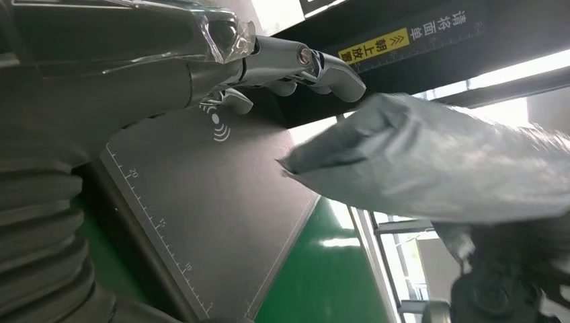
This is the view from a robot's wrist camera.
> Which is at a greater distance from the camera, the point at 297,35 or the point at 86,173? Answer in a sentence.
The point at 297,35 is more distant.
